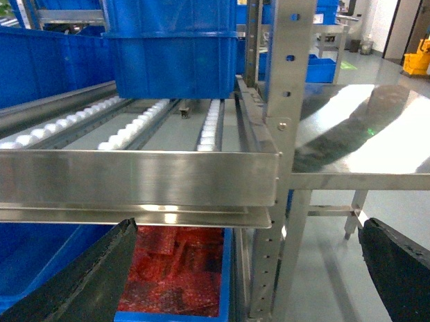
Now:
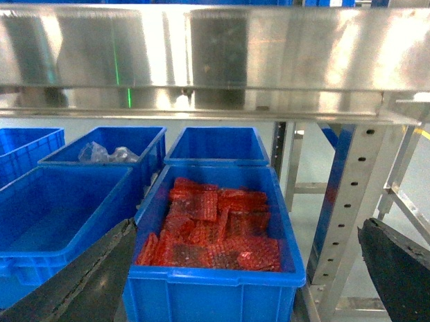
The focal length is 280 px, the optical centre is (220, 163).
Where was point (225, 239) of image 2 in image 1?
[175, 275]
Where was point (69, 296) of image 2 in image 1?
on the gripper
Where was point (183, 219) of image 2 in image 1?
[141, 253]
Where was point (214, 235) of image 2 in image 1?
[168, 269]
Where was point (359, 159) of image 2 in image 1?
hidden
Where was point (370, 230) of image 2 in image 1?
on the gripper
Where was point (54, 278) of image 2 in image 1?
on the gripper
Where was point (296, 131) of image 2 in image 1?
hidden
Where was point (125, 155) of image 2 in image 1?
hidden
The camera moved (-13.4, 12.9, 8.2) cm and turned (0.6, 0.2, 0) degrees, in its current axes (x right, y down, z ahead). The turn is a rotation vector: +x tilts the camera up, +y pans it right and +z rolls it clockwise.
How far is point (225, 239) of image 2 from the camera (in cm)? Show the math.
Same point in image 1: (175, 275)
Lens distortion: small
Without the rotation = (175, 275) rotated by (-0.6, -0.2, 0) degrees = (174, 278)
Parallax in x = 174 − 225 = -51 px
Pixels from centre = 174 − 220 = -46 px
Depth = (focal length × move right − pixels from centre × move ahead) / parallax = (280 × (-13.4) − (-46) × 8.2) / (-51) = (-3752 − (-377.2)) / (-51) = -3374.8 / (-51) = 66.2 cm
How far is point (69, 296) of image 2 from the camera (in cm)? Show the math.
Same point in image 1: it moves with the camera, so can't triangulate
Depth by eye ≈ 6.4 cm
